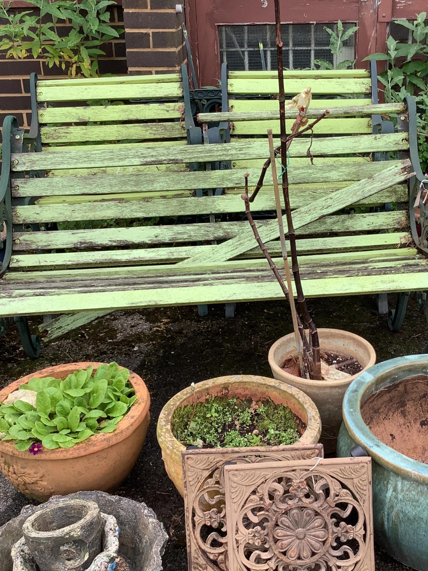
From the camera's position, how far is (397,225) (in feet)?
11.7

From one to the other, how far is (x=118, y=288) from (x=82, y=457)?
91 centimetres

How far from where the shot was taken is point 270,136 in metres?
2.37

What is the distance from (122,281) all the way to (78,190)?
59 centimetres

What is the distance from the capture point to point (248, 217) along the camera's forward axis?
9.25 ft

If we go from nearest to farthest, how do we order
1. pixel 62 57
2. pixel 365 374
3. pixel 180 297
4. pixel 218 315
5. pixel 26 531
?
pixel 26 531, pixel 365 374, pixel 180 297, pixel 218 315, pixel 62 57

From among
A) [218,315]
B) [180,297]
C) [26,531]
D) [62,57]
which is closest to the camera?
[26,531]

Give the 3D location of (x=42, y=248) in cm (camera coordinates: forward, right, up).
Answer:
(360, -86, 18)

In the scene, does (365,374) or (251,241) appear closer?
(365,374)

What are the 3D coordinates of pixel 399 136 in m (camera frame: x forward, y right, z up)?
(3.57, 0.95, 0.76)

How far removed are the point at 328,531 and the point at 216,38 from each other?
3995 millimetres

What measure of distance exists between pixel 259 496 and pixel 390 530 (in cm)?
43

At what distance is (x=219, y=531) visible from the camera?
2425 mm

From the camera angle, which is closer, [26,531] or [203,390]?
[26,531]

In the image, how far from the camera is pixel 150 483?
2.88 meters

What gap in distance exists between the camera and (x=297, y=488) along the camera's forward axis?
7.17 ft

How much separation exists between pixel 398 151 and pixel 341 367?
1398mm

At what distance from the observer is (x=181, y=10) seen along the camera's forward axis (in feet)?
15.8

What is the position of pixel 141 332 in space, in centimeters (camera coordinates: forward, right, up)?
(413, -42, -27)

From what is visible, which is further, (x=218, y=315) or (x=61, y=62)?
(x=61, y=62)

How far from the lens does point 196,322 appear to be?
13.7ft

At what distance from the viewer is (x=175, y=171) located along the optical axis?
3671 millimetres

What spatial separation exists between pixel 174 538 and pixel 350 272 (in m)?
1.42
